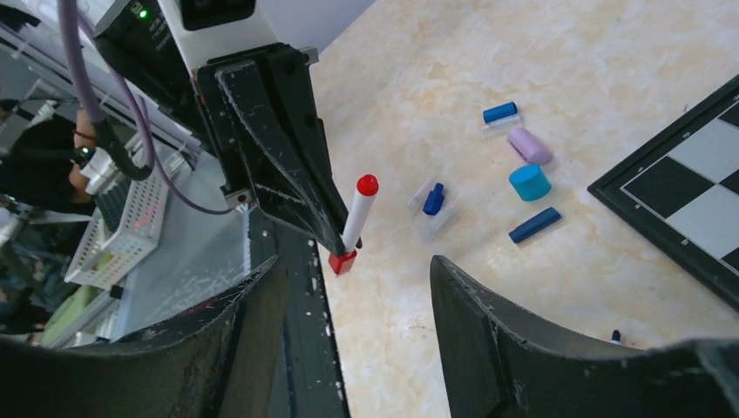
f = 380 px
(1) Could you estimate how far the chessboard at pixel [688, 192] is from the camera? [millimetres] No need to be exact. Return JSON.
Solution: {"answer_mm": 237}
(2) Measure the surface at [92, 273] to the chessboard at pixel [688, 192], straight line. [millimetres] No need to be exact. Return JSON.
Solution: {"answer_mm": 966}
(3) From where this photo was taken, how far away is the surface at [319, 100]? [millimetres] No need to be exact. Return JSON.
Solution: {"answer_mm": 664}
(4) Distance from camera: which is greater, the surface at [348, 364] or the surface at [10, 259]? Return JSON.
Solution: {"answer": "surface at [10, 259]"}
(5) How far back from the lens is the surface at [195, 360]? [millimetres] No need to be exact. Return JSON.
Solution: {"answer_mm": 66}
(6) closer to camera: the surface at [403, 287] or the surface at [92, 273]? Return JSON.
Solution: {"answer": "surface at [403, 287]"}
